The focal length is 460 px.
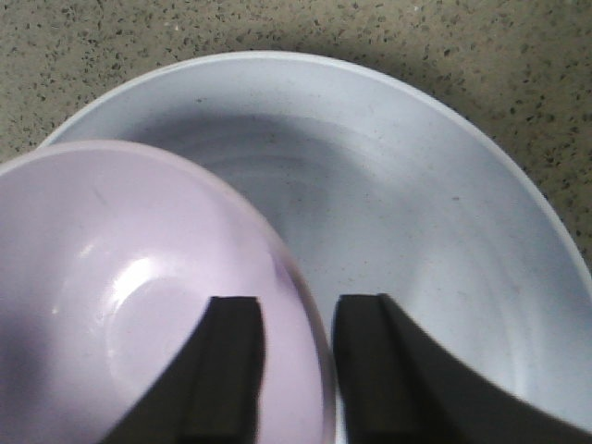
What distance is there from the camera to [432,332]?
16.7 cm

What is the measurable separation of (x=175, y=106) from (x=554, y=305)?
0.151 metres

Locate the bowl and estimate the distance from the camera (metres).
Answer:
[139,296], 0.182 metres

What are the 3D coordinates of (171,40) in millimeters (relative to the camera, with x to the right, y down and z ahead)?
(-57, -76, 209)

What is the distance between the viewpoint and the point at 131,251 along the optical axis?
0.178m

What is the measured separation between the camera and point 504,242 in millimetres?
160

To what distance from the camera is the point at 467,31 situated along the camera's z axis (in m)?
0.182

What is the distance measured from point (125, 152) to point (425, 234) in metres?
0.108

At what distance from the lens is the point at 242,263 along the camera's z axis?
5.99 inches

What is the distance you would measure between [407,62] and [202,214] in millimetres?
101

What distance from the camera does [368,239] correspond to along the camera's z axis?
0.578ft

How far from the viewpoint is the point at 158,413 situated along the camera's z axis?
7.0 cm

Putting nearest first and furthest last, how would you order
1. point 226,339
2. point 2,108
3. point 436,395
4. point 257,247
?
point 436,395 → point 226,339 → point 257,247 → point 2,108

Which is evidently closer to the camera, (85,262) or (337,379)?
(337,379)

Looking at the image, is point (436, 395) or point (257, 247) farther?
point (257, 247)

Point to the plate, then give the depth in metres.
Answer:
(416,185), 0.171 metres

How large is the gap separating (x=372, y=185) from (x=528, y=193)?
53 mm

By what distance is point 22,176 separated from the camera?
0.461 ft

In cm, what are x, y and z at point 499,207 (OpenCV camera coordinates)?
(6.9, 0.0, 15.8)
